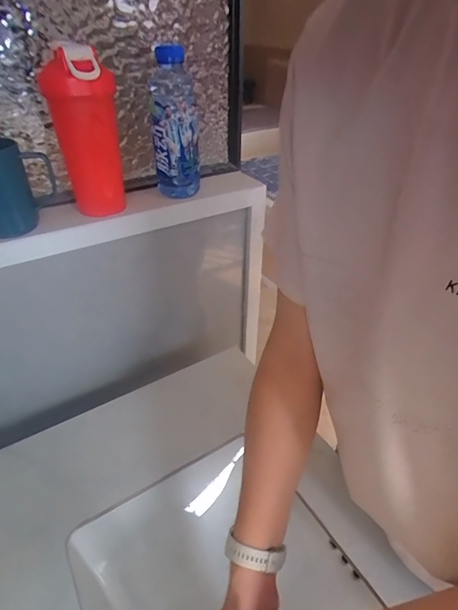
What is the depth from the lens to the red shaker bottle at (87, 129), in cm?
52.2
